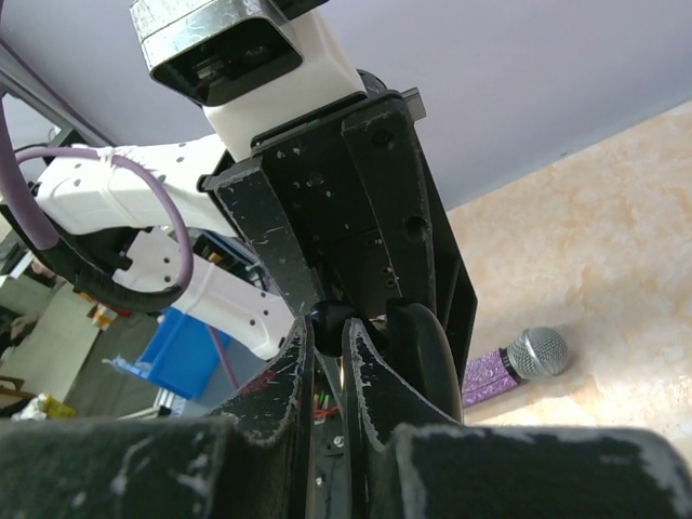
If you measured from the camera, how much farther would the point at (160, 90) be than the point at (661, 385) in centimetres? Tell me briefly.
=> My estimate is 27.3 cm.
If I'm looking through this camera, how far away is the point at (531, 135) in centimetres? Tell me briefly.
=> That's 66.5 cm.
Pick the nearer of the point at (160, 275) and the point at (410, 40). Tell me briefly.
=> Pretty sure it's the point at (160, 275).
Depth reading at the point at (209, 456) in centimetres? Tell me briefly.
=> Maybe 3.2 cm.
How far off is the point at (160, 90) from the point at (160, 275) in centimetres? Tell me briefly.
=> Approximately 34.1 cm.
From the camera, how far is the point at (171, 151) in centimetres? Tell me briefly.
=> It's roughly 34.5 cm from the lens.
